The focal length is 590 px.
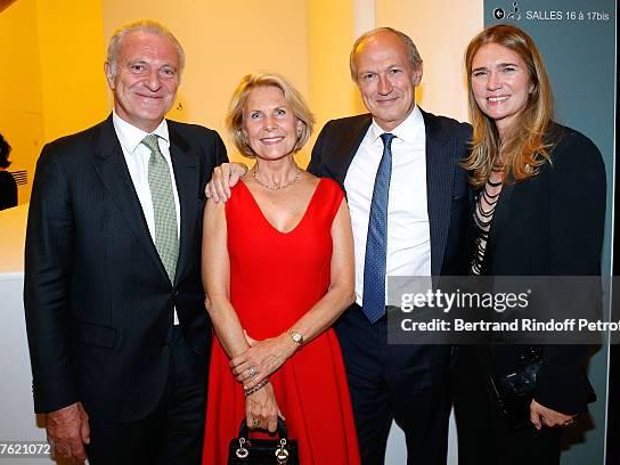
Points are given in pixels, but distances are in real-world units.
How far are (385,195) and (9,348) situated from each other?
5.20 ft

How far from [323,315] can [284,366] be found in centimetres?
25

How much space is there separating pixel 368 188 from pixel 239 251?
0.62 metres

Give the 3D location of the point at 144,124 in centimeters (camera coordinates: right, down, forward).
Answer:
(-58, -38, 207)

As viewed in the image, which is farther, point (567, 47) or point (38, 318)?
point (567, 47)

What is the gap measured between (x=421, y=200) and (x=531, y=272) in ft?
1.69

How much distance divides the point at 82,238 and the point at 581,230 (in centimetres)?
160

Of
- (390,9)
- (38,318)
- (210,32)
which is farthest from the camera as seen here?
(210,32)

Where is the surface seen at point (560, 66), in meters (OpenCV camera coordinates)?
(1.05, -0.69, 2.45)

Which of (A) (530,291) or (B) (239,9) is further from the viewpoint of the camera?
(B) (239,9)

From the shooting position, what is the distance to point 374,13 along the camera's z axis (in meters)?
4.05

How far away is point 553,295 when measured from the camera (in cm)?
194

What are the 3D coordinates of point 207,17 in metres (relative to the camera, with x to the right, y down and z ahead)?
(-1.06, -2.24, 6.19)

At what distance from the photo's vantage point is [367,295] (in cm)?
228

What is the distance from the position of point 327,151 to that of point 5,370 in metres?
1.57

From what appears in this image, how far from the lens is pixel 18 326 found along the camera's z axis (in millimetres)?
2336

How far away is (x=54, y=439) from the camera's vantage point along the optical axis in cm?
200

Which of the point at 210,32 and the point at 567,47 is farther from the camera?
the point at 210,32

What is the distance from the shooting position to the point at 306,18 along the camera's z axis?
6.50m

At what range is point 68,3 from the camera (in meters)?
8.69

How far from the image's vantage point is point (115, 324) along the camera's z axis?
1979 millimetres

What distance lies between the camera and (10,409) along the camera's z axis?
2.37 m

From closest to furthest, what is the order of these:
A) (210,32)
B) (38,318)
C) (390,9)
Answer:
1. (38,318)
2. (390,9)
3. (210,32)
